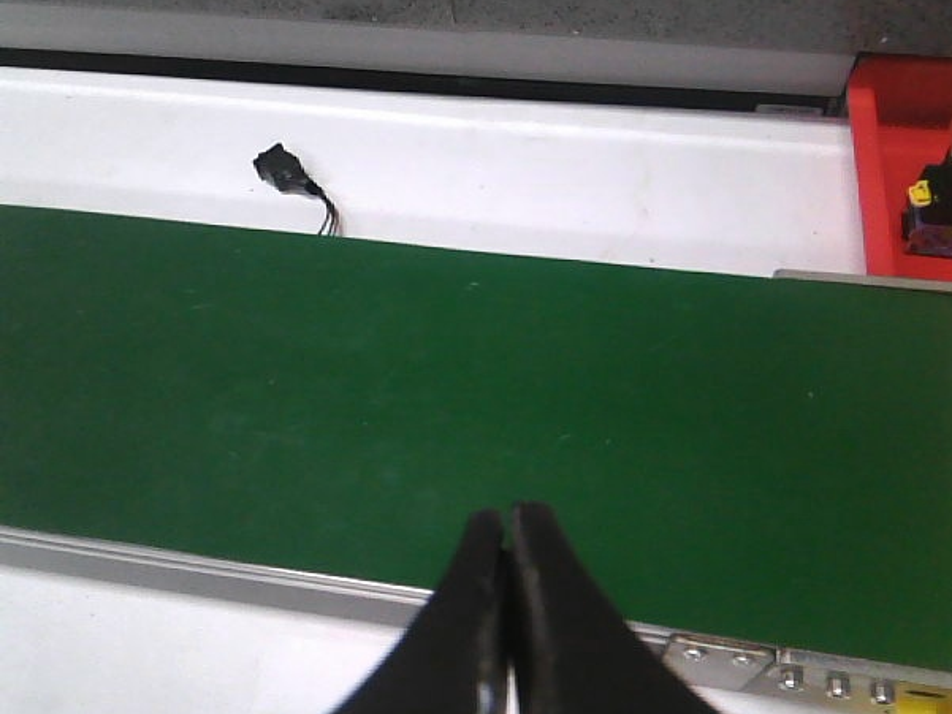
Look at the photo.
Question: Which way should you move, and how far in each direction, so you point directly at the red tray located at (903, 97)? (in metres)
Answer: right by 0.223 m, up by 0.053 m

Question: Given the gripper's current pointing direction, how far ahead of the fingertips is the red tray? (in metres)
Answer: 0.358 m

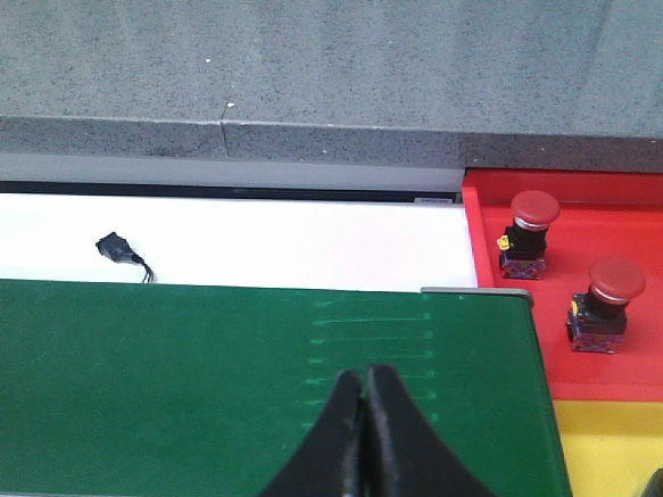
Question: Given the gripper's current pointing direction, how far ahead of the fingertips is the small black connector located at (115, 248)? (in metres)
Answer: 0.378 m

